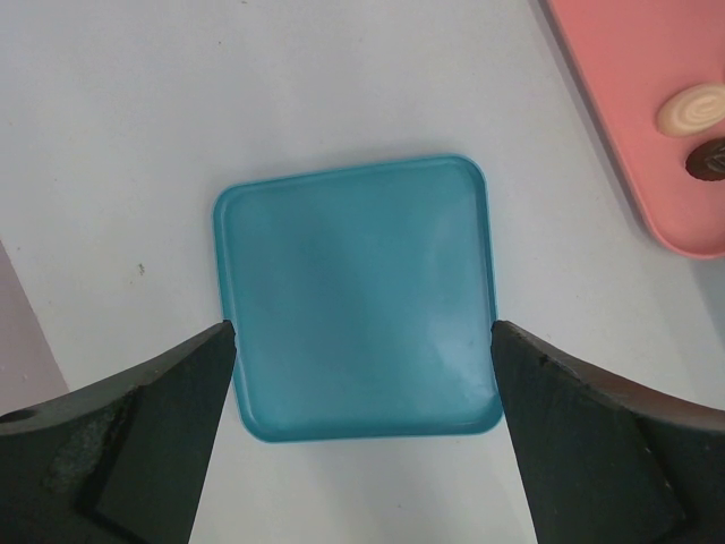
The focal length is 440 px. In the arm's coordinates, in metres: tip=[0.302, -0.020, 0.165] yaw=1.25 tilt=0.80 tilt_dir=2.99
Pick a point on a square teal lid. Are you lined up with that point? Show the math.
Square teal lid: pixel (356, 271)
Going straight down, the gripper lands at: (403, 281)
Error right in the picture ~ -0.032 m
Error up in the picture ~ 0.007 m
Picture right, in the arm's axes = (cos(yaw), sin(yaw)) = (cos(1.25), sin(1.25)) = (0.315, 0.949)
Picture up, in the arm's axes = (-sin(yaw), cos(yaw)) = (-0.949, 0.315)
Move = error right * picture right + error up * picture up = -0.032 * (0.315, 0.949) + 0.007 * (-0.949, 0.315) = (-0.017, -0.028) m
Goal = tip + move = (0.302, -0.020) + (-0.017, -0.028) = (0.285, -0.048) m
Distance to move = sqrt((-0.017)**2 + (-0.028)**2) = 0.033 m
Lined up (within 0.02 m)? 0.033 >= 0.02, so no
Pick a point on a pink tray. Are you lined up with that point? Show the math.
Pink tray: pixel (640, 51)
Going straight down, the gripper lands at: (403, 281)
Error right in the picture ~ 0.141 m
Error up in the picture ~ 0.140 m
Picture right, in the arm's axes = (cos(yaw), sin(yaw)) = (cos(1.25), sin(1.25)) = (0.315, 0.949)
Picture up, in the arm's axes = (-sin(yaw), cos(yaw)) = (-0.949, 0.315)
Move = error right * picture right + error up * picture up = 0.141 * (0.315, 0.949) + 0.140 * (-0.949, 0.315) = (-0.088, 0.178) m
Goal = tip + move = (0.302, -0.020) + (-0.088, 0.178) = (0.214, 0.158) m
Distance to move = sqrt((-0.088)**2 + 0.178**2) = 0.199 m
Lined up (within 0.02 m)? 0.199 >= 0.02, so no
